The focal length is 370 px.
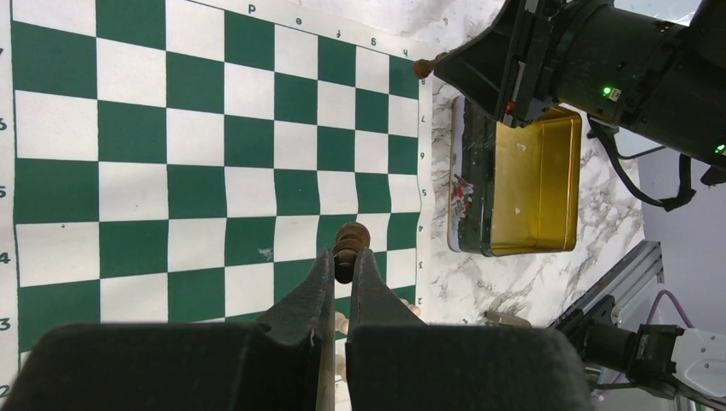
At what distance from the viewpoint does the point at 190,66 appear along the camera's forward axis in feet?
0.820

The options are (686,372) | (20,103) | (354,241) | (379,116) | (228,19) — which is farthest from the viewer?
(686,372)

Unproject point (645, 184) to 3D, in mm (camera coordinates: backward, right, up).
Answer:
(-706, 536, 49)

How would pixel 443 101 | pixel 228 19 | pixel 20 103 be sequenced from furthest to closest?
pixel 443 101 → pixel 228 19 → pixel 20 103

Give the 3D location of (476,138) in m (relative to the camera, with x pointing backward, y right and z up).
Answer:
(-0.371, 0.110, 0.072)

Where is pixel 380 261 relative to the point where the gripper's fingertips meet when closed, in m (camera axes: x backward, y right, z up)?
(-0.198, 0.020, -0.029)

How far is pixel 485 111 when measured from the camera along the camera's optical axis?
0.280 m

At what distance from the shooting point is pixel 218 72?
0.853ft

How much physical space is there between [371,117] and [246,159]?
0.122 metres

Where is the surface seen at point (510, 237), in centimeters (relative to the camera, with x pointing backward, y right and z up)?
(-45.8, 17.9, -3.4)

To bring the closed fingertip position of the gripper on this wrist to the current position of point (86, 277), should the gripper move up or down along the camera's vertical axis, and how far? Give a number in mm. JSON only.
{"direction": "down", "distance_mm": 22}

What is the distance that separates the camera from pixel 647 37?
191mm

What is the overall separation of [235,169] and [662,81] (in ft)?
0.858

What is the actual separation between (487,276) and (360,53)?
28.8 centimetres

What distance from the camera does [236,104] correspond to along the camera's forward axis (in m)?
0.268

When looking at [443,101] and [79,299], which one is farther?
[443,101]

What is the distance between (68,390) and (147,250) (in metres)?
0.239

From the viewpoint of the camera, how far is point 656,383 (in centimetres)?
46.3

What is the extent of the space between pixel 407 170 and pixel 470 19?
0.195 meters

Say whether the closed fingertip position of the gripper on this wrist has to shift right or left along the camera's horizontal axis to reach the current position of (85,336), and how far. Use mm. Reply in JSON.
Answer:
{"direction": "left", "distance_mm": 18}

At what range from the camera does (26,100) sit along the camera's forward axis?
204mm

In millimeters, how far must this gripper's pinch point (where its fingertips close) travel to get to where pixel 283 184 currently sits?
157

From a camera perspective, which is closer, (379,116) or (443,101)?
(379,116)

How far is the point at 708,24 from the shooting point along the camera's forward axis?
158 millimetres

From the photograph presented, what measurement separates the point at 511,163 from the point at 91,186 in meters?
0.419

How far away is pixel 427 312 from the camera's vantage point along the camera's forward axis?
0.387 metres

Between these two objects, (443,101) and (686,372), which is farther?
(686,372)
